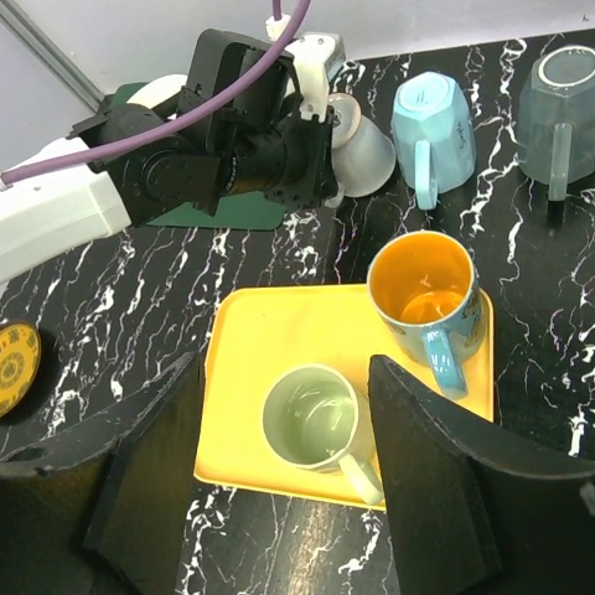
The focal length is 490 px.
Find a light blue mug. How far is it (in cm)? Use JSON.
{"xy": [430, 118], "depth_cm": 46.2}
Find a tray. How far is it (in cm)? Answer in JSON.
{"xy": [270, 329], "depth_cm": 55.6}
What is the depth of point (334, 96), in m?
0.527
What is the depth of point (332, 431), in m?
0.474
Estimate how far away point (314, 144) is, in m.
0.446
